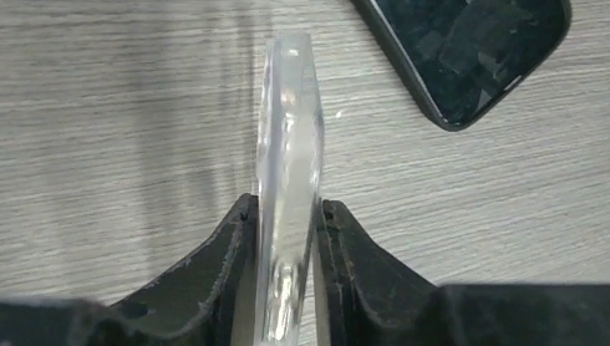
Prompt: For this image, determine the depth of the surface at (484, 186). (in mm)
Response: 261 mm.

Prompt: Is the surface at (445, 242) more remote from the camera than the surface at (212, 24)? Write 1 for yes and 0 for no.
Response: 1

Prompt: For the log: distance between the surface at (484, 186) and the surface at (445, 242) (mm)?
Response: 34 mm.

Prompt: Estimate the camera's range to the surface at (41, 280). (in mm)
Response: 191 mm.

Prompt: Check whether the distance from the camera to the surface at (211, 80) exceeds 100 mm. Write 1 for yes and 0 for no.
Response: 1

Prompt: closer one? the surface at (593, 59) / the surface at (567, 210)
Response: The surface at (593, 59).

